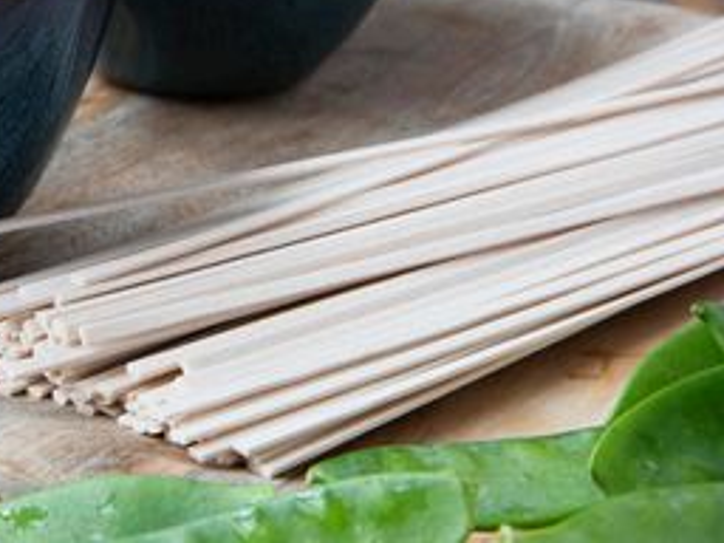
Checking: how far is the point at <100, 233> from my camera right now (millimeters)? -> Approx. 742 millimeters
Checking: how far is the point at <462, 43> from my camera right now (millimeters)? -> Approx. 871 millimeters
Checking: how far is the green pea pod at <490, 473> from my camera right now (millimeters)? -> Approx. 637 millimeters
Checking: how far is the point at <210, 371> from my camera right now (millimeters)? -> Approx. 655 millimeters
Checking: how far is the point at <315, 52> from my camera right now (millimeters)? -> Approx. 833 millimeters
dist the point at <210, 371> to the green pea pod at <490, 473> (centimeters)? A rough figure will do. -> Approx. 5 centimeters
